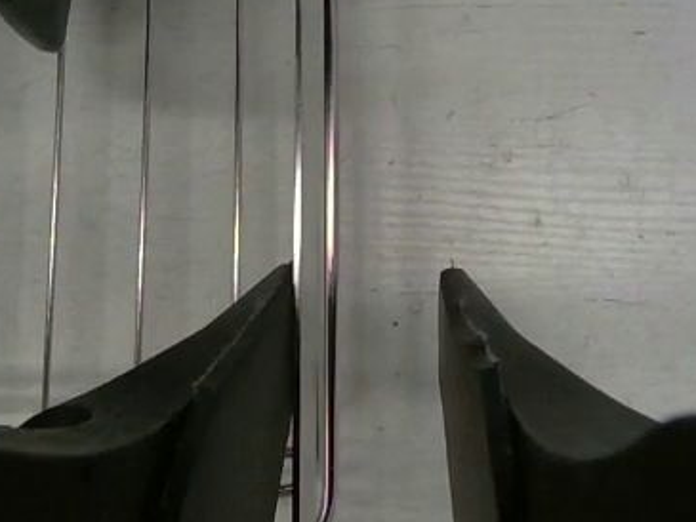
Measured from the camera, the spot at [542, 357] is 9.7 centimetres away.
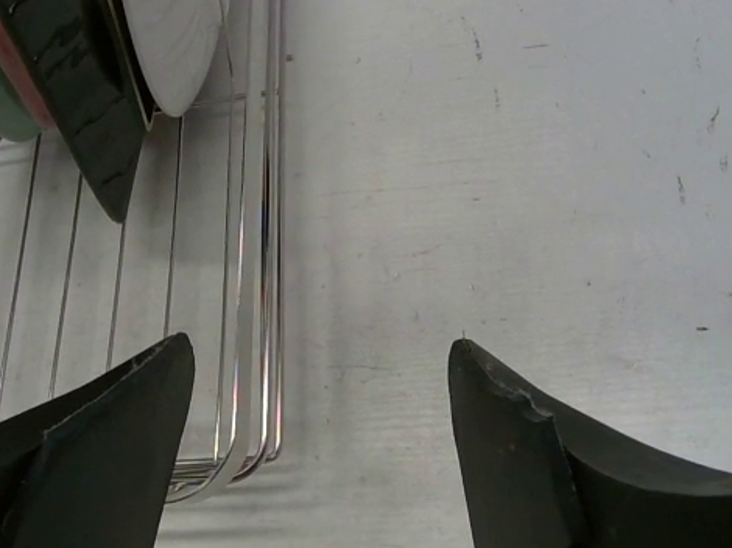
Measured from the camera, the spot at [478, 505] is 12.2 centimetres away.
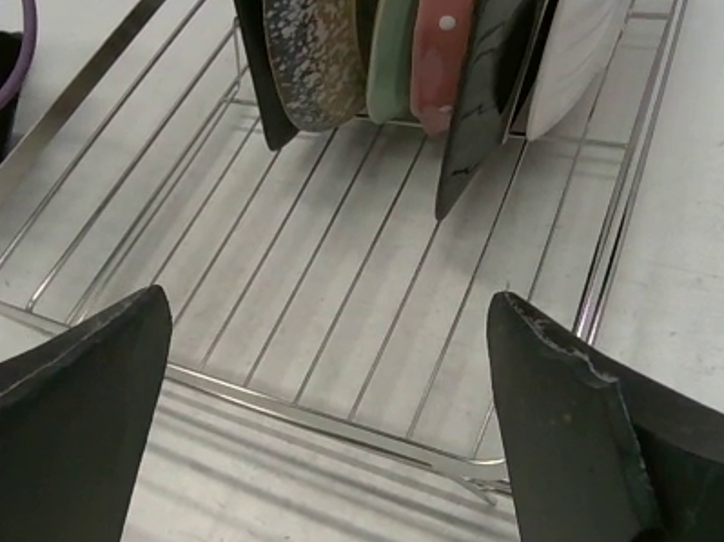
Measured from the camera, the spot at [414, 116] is 37.2 centimetres away.
